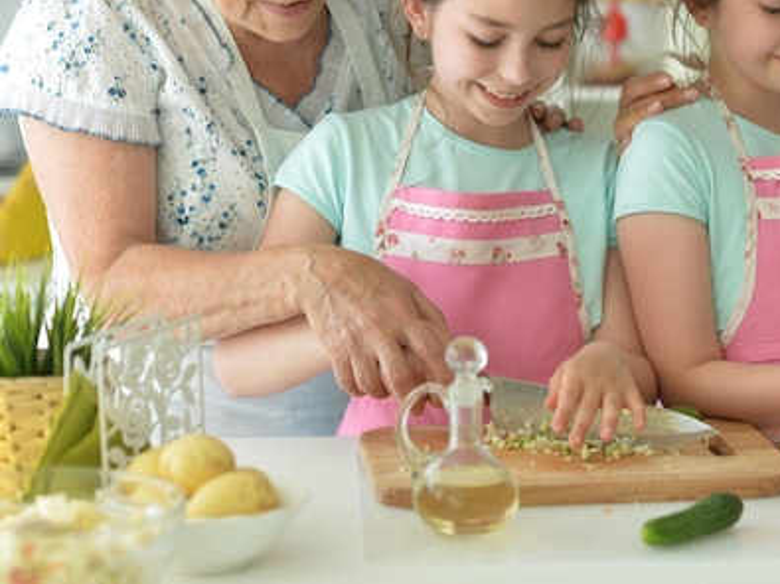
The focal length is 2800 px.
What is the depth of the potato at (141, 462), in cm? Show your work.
Edge pixels: (125, 469), (159, 469)
True size ≈ 2.5 cm
Size in the image = 159 - 125 = 34 px
Depth = focal length * true size / size in the image = 2800 * 2.5 / 34 = 205.9 cm
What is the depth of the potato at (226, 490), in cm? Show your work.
Edge pixels: (185, 508), (280, 499)
True size ≈ 7.1 cm
Size in the image = sqrt((280 - 185)^2 + (508 - 499)^2) = 95 px
Depth = focal length * true size / size in the image = 2800 * 7.1 / 95 = 209.3 cm
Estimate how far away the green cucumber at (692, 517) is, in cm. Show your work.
Edge pixels: (643, 542), (742, 502)
True size ≈ 8.3 cm
Size in the image = sqrt((742 - 643)^2 + (542 - 502)^2) = 107 px
Depth = focal length * true size / size in the image = 2800 * 8.3 / 107 = 217.2 cm
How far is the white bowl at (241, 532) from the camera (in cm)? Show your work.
Edge pixels: (172, 561), (309, 498)
True size ≈ 11.2 cm
Size in the image = sqrt((309 - 172)^2 + (561 - 498)^2) = 151 px
Depth = focal length * true size / size in the image = 2800 * 11.2 / 151 = 207.7 cm
